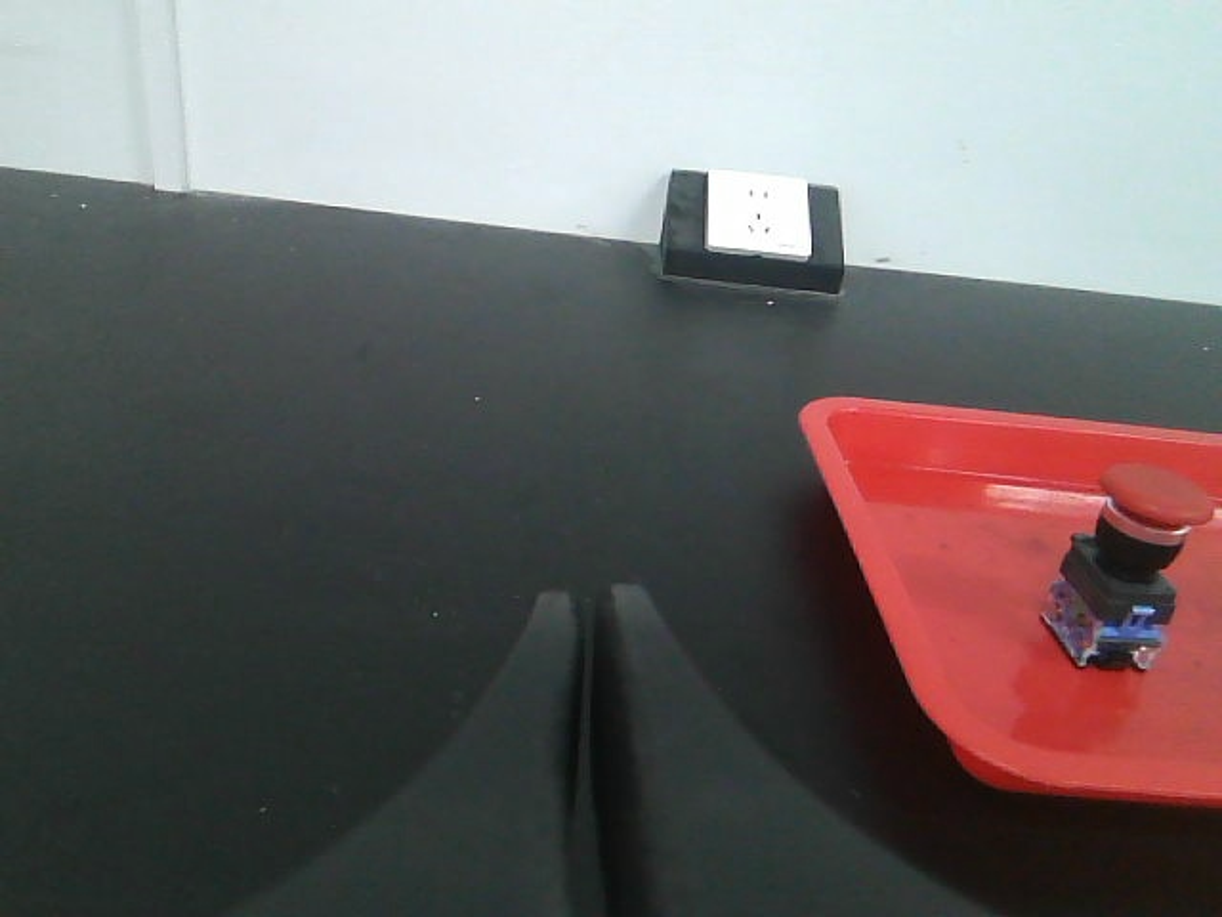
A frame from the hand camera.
farther target (the red tray, the socket located at column 757, row 214): The socket.
width across the socket located at column 757, row 214: 9 centimeters.
distance from the socket located at column 757, row 214 to the red tray located at column 961, row 505: 37 centimeters.
